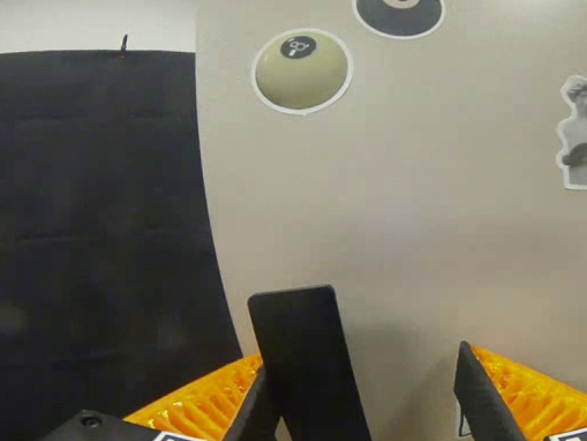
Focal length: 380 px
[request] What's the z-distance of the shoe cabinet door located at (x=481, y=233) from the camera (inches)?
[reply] 5.2
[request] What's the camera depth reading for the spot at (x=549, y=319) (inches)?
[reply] 5.0
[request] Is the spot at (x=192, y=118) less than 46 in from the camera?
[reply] yes
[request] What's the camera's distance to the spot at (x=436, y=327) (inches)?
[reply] 5.4
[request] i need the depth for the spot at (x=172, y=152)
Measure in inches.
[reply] 35.2
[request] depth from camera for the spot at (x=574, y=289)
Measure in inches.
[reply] 4.9
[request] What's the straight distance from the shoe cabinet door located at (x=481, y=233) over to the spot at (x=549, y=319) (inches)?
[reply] 2.1
